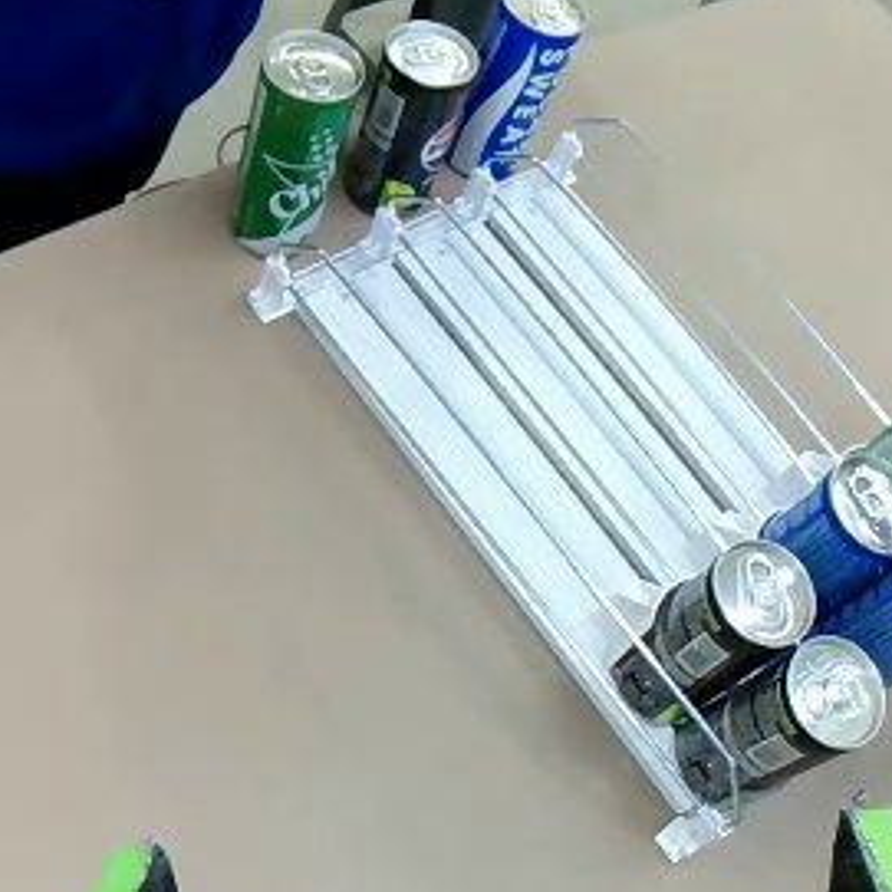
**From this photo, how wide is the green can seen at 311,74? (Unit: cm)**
Around 4.6 cm.

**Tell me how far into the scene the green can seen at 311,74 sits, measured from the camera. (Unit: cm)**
Around 56.2 cm.

